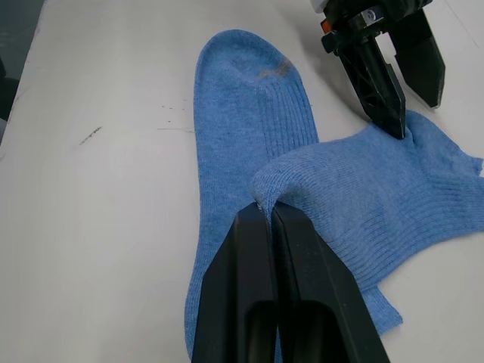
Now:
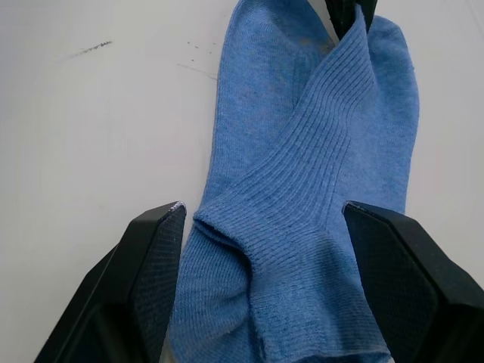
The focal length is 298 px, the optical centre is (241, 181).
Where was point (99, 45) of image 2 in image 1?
[92, 133]
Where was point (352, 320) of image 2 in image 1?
hidden
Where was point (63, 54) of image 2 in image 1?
[67, 149]
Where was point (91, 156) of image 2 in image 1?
[107, 227]
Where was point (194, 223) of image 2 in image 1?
[196, 262]
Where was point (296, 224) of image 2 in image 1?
hidden
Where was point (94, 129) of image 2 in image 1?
[104, 204]
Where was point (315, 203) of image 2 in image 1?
hidden
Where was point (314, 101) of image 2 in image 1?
[278, 128]
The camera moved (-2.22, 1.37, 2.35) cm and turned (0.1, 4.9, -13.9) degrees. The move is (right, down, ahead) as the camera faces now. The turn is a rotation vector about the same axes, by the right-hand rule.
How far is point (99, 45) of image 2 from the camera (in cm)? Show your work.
Match in image 1: (92, 133)
Lens distortion: small
Without the rotation = (92, 133) rotated by (-0.1, -4.9, 13.9) degrees = (76, 92)
Disparity in y = 92 - 45 = 47 px
Pixels from centre = 92 - 181 = -89 px
Depth = (focal length × move down - pixels from centre × move ahead) / disparity = (298 × 1.37 - (-89) × 2.35) / 47 = (408.26 - (-209.15)) / 47 = 617.41 / 47 = 13.1 cm
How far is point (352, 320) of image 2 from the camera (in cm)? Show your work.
Match in image 1: hidden, so can't triangulate
Depth by eye ≈ 9.8 cm
